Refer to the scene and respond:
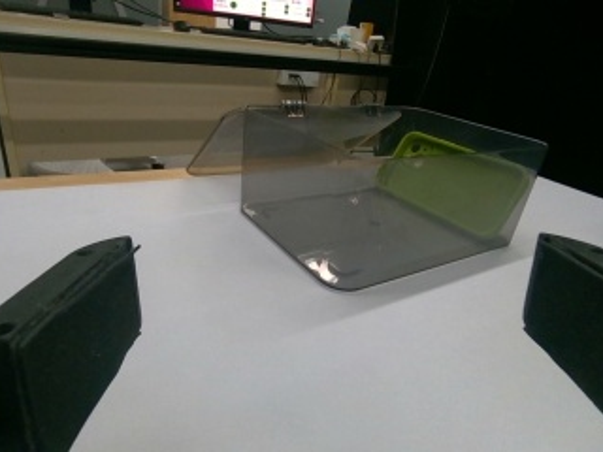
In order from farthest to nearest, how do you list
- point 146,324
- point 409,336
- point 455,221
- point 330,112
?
point 330,112 > point 455,221 > point 409,336 > point 146,324

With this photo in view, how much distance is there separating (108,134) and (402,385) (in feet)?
4.490

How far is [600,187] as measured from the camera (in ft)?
3.164

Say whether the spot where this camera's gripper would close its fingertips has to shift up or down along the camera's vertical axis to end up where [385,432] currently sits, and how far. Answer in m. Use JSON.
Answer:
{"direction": "down", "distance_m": 0.088}

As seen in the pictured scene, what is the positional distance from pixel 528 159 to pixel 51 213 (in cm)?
40.6

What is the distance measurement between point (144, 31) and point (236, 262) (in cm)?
121.7

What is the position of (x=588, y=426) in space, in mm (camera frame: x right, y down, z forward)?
(144, 100, 208)

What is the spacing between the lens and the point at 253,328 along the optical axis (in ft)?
0.797

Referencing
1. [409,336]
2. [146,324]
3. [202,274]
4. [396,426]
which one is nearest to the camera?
[396,426]

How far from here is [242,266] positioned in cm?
30.4

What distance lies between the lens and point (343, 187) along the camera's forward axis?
26.2 centimetres

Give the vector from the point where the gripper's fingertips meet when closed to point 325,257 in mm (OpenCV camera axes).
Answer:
(10, 14, 176)

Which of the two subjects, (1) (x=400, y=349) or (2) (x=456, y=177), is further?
(2) (x=456, y=177)

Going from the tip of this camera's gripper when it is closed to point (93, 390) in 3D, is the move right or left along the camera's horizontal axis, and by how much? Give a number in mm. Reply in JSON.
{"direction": "left", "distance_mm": 44}

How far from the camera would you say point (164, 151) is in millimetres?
1463

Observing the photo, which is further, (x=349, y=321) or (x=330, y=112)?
(x=330, y=112)

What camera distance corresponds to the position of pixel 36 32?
1.083 m

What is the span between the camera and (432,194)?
0.295 meters

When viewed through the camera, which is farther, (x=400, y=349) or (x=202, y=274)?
(x=202, y=274)

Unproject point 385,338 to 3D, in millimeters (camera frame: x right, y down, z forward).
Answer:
(51, 68, 250)

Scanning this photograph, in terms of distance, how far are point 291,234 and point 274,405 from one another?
150 mm

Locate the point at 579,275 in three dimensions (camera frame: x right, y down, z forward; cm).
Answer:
(5.3, 1.0, 8.0)

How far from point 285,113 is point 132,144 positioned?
1157 millimetres

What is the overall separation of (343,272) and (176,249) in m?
0.131

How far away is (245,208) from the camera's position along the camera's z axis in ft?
1.244

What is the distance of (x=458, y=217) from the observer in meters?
0.326

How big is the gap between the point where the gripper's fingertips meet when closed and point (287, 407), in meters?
0.113
